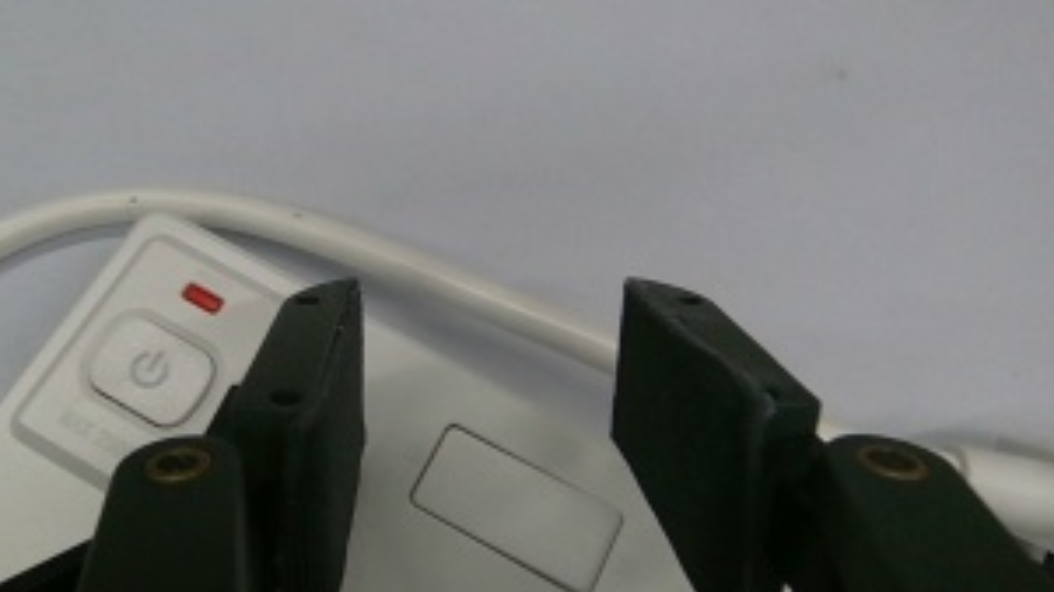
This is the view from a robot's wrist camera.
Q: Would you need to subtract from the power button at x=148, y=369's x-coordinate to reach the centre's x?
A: No.
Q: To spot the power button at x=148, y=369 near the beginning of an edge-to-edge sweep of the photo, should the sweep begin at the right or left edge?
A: Left.
